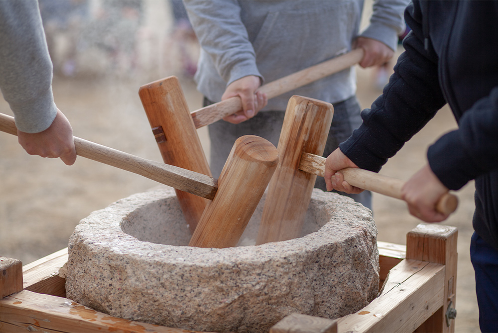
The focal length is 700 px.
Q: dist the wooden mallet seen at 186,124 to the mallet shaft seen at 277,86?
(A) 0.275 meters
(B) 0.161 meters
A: (A)
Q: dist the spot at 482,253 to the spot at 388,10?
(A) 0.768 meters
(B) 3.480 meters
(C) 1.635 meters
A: (A)
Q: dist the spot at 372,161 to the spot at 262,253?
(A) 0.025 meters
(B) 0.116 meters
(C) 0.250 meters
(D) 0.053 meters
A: (C)
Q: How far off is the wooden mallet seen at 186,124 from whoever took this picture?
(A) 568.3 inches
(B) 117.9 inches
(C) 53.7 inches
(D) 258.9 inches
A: (C)
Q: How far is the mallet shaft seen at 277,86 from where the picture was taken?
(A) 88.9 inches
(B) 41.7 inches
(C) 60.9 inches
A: (C)
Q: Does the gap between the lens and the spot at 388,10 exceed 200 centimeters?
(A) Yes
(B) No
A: (B)
